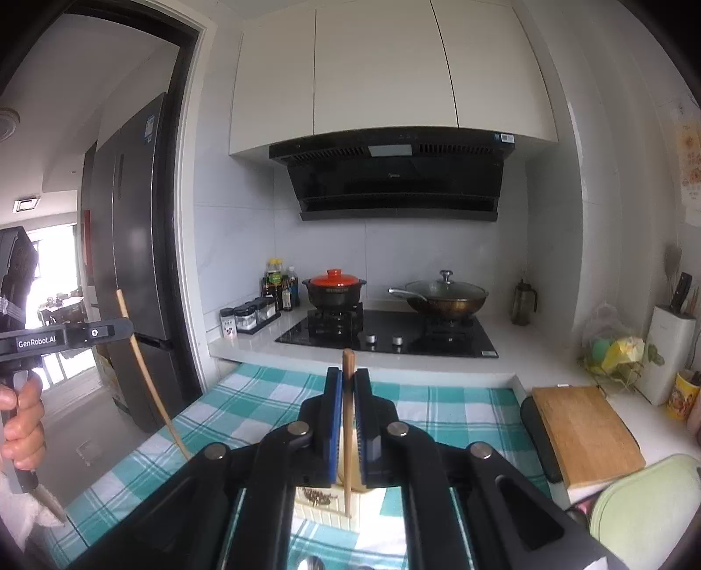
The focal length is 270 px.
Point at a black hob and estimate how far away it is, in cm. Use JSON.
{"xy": [322, 325], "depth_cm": 102.7}
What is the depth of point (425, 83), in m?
0.67
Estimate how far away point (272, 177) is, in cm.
126.5
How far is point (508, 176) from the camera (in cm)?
98.5
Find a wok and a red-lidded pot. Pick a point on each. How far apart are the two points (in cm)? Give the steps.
Wok: at (446, 299), depth ≈ 82.0 cm
Red-lidded pot: at (337, 291), depth ≈ 98.9 cm
Difference in the image plane ≈ 35.5 cm
Depth difference = 98.9 - 82.0 = 16.9 cm
Distance = √(difference in the image plane² + depth difference²) = √(35.5² + 16.9²) = 39.3 cm
